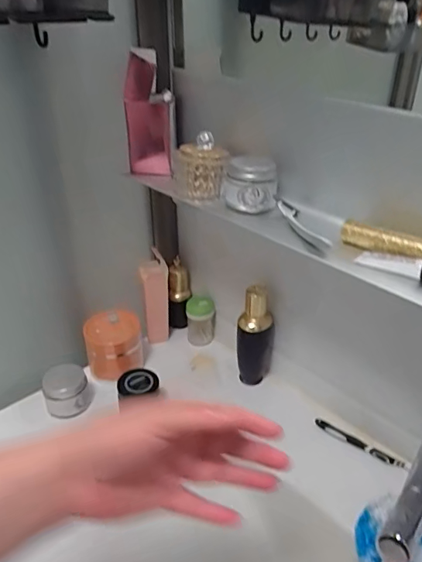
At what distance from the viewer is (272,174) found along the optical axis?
0.53m

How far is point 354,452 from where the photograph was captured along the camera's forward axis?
23.74 inches

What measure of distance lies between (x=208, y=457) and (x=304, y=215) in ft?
1.04

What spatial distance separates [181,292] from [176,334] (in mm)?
87

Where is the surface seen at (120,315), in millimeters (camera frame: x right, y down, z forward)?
(-142, 56, 744)

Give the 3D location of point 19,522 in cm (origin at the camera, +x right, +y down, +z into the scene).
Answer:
(-11.2, 14.3, 27.6)

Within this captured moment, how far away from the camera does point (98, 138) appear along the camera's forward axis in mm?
677

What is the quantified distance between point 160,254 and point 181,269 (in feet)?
0.15

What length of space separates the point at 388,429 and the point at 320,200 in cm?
33.4

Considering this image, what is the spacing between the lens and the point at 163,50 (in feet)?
2.38

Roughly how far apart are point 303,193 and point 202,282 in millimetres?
308

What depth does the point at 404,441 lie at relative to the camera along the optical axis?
0.59 meters

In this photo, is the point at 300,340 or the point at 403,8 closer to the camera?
the point at 300,340

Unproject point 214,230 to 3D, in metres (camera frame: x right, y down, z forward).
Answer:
(0.008, -0.081, 0.736)

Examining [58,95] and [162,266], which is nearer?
[58,95]

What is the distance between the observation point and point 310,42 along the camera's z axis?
0.83 m

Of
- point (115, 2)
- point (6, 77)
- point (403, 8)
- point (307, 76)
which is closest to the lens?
point (115, 2)

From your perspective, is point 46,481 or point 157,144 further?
point 157,144

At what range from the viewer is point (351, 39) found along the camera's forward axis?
0.89m

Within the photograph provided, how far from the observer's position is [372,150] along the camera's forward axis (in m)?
0.47

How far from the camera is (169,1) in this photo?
0.65 metres

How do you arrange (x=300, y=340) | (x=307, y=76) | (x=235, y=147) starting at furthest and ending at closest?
(x=307, y=76) → (x=300, y=340) → (x=235, y=147)

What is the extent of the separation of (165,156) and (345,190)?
290 millimetres
